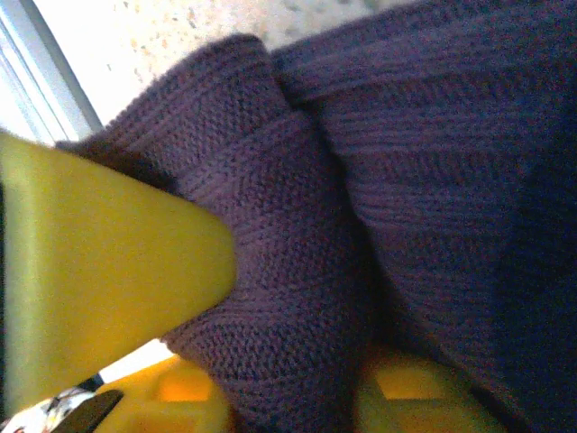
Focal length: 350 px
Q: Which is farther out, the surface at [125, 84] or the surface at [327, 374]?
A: The surface at [125, 84].
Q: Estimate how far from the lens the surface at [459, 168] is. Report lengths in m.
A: 0.050 m.
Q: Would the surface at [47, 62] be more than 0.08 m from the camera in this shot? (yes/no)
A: Yes.
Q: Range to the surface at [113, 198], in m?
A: 0.051 m.
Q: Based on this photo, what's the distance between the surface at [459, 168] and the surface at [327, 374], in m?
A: 0.040 m.
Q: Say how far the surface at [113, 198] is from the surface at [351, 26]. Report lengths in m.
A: 0.047 m.
